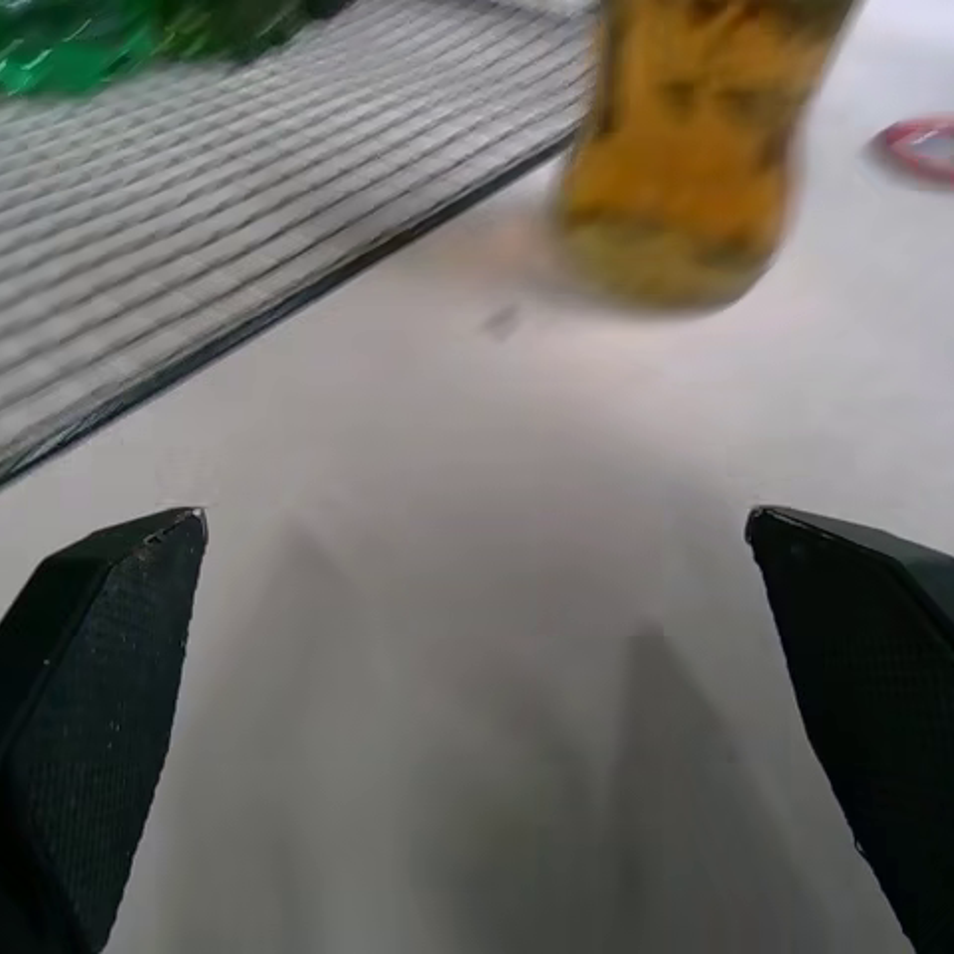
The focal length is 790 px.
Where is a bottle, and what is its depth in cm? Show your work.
Location: (700, 142)
Endpoints: (587, 115), (790, 164)
Apparent size = √((790 − 587)² + (164 − 115)²) = 209 px
Physical size ≈ 4.5 cm
Depth = focal length × physical size / apparent size = 790 × 4.5 / 209 = 17.0 cm
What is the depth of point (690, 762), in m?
0.104
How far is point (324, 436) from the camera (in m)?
0.154
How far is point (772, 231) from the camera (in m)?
0.180
